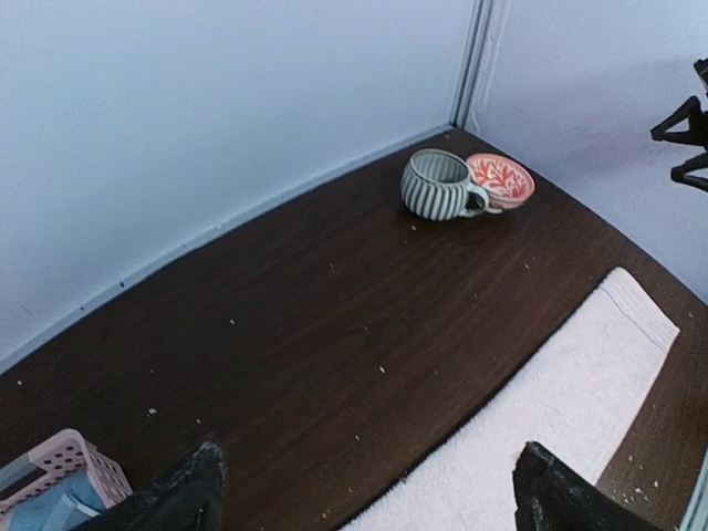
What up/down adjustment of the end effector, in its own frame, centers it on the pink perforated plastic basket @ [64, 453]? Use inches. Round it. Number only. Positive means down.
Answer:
6
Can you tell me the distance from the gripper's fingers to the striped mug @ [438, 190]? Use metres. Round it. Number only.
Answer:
0.43
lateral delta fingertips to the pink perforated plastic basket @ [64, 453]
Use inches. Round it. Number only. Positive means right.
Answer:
-10
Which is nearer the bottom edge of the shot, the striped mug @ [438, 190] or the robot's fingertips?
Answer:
the robot's fingertips
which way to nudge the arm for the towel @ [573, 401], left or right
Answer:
right
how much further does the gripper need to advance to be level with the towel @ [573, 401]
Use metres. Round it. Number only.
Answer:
0.22
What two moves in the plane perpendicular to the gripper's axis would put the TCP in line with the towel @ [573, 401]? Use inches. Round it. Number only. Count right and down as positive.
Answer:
[9, 8]
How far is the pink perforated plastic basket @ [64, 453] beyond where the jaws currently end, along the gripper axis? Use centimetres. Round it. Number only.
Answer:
8
